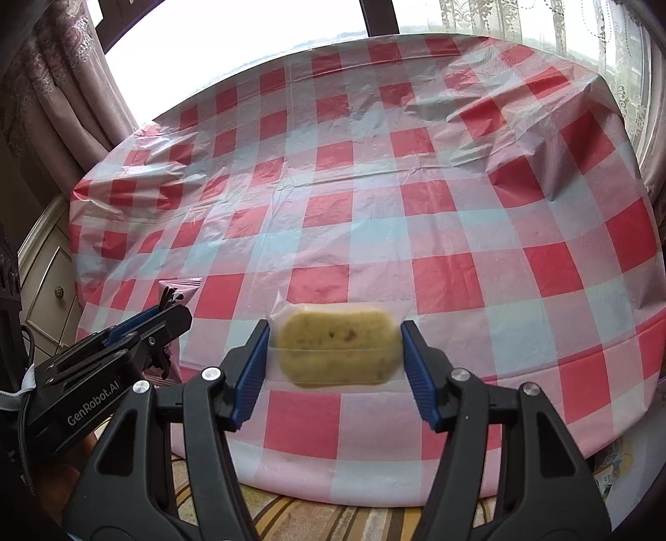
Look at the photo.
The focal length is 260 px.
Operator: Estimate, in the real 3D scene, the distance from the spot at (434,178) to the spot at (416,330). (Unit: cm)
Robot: 23.2
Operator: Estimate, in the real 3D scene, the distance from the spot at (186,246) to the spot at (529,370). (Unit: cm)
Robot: 41.8
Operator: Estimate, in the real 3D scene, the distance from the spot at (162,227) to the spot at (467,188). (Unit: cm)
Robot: 48.7
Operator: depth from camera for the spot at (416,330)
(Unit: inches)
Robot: 4.2
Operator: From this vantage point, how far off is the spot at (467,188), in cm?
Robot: 26.0
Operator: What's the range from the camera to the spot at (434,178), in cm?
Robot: 28.1
